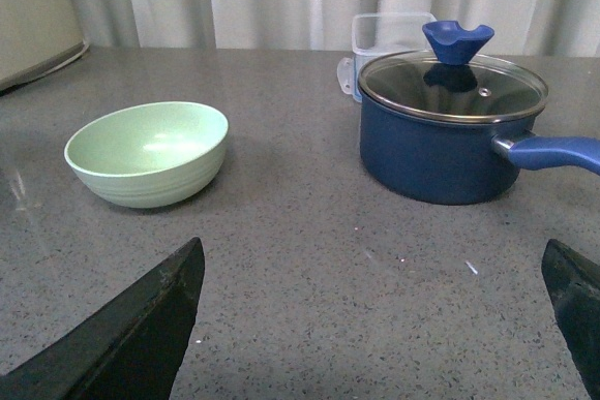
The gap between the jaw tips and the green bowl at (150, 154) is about 375mm.
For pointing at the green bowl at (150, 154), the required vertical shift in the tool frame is down.
